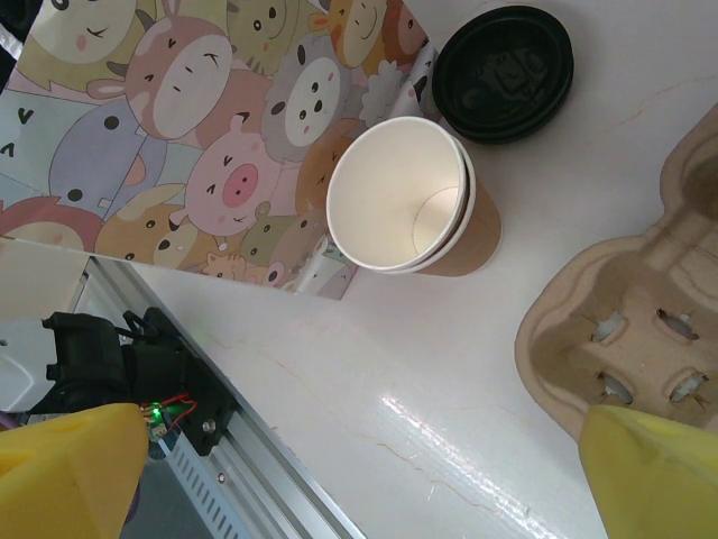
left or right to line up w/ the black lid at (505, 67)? I'm going with right.
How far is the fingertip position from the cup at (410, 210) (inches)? About 9.6 in from the cup at (410, 210).
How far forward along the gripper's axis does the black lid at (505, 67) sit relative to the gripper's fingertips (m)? 0.270 m along the approach axis.
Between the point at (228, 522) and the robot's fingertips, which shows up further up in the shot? In the shot, the robot's fingertips appear further up.
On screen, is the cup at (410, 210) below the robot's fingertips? No.
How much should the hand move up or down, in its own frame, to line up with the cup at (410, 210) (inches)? Go 1.3 in down.
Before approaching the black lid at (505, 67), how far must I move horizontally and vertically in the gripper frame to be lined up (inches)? Go 3.9 in right and 2.4 in up.
